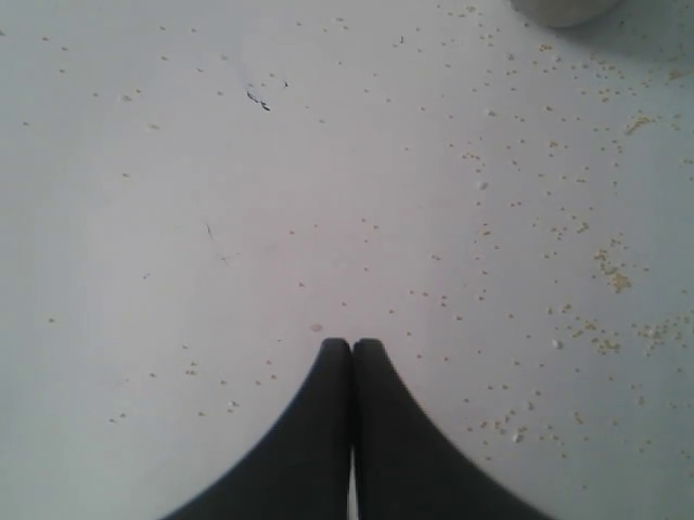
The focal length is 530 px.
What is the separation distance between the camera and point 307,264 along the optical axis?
263 mm

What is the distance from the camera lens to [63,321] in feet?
0.816

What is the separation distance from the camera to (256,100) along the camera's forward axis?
0.273 metres

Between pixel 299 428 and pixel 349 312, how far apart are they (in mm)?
182

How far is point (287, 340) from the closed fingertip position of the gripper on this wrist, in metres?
0.142

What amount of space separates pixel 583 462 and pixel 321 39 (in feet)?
0.818

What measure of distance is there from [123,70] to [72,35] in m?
0.031

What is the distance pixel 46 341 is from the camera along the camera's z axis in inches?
9.72

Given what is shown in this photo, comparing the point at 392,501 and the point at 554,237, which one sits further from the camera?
the point at 554,237

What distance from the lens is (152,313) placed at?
253 mm

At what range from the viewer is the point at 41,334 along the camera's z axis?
247 mm

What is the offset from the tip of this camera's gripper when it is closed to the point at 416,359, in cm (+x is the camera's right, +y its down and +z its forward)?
(3.3, 2.8, 14.2)

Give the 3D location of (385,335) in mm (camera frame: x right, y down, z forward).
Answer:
(19, 49, 262)

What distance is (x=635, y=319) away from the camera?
0.275 meters

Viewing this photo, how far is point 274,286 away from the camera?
260 millimetres

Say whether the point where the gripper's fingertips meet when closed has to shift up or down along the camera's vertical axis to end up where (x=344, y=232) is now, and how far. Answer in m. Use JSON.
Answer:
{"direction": "up", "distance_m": 0.034}

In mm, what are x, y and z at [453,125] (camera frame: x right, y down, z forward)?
(57, -58, 281)

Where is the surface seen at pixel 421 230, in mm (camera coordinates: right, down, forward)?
(38, -3, 271)

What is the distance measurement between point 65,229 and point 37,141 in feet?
0.150

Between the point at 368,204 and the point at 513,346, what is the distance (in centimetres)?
10.1

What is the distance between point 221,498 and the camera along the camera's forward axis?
6.2cm

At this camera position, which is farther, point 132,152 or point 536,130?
point 536,130

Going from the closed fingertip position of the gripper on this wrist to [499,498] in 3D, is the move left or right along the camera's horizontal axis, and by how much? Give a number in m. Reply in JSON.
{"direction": "right", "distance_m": 0.016}

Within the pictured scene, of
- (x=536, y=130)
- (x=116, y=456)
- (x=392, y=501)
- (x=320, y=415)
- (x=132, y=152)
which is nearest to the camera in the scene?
(x=392, y=501)

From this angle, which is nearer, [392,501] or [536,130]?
[392,501]

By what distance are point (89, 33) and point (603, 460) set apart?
330 millimetres

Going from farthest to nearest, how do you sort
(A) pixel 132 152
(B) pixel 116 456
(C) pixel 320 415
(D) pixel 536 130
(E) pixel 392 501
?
1. (D) pixel 536 130
2. (A) pixel 132 152
3. (B) pixel 116 456
4. (C) pixel 320 415
5. (E) pixel 392 501
